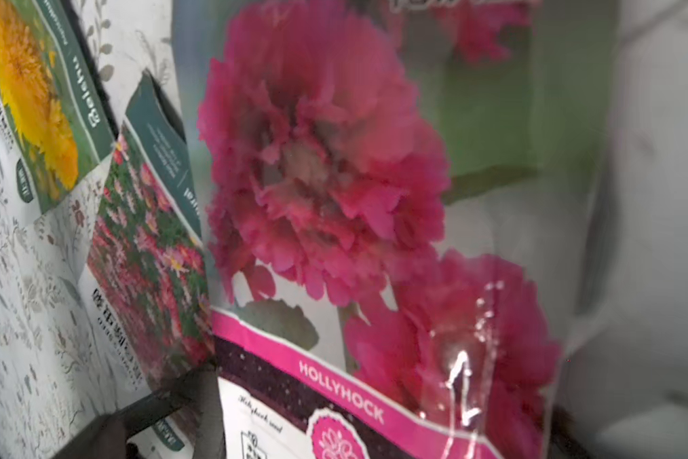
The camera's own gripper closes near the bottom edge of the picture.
Prompt: How much should the hand move up or down, in its own frame, to line up with the hollyhock packet at (395,33)?
Response: 72 millimetres up

Prompt: To grab the hollyhock packet at (395,33), do I steer left or right?
Response: right

